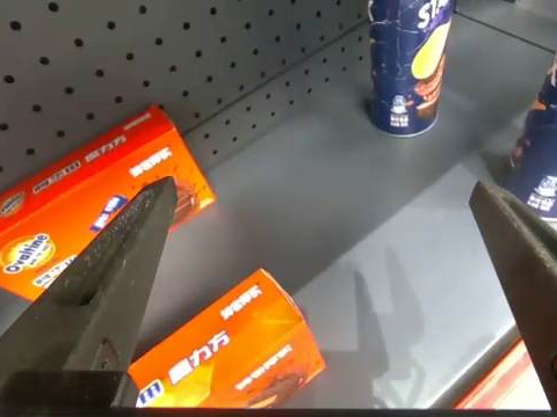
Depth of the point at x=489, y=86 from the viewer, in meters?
0.391 meters.

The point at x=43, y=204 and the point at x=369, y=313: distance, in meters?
0.248 meters.

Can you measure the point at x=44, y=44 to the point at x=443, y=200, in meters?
0.317 meters.

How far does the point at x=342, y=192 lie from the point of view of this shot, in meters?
0.350 meters.

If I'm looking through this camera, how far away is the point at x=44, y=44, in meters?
0.253 meters.

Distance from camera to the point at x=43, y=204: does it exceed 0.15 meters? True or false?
True.

